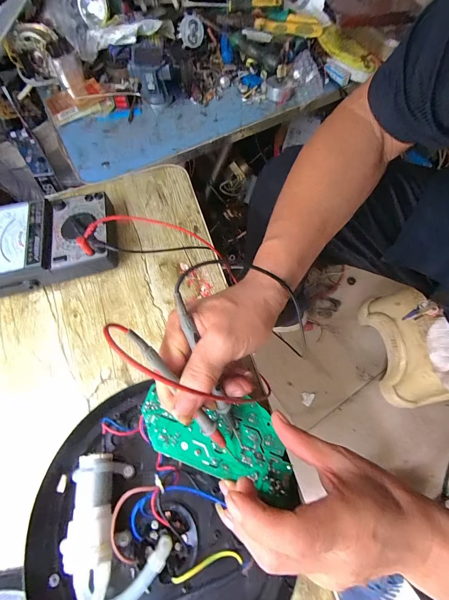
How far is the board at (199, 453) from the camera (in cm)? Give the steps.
Edge pixels: (141, 410), (296, 482)
Actual size ~ 15.6 cm
Size in the image = sqrt((296 - 141)**2 + (482 - 410)**2) = 171 px
Focal length ~ 290 px
Depth = focal length * actual size / size in the image = 290 * 15.6 / 171 = 26.5 cm
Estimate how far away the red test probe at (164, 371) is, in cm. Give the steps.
Edge pixels: (127, 335), (233, 418)
Actual size ~ 10.8 cm
Size in the image = sqrt((233 - 127)**2 + (418 - 335)**2) = 135 px
Depth = focal length * actual size / size in the image = 290 * 10.8 / 135 = 23.2 cm
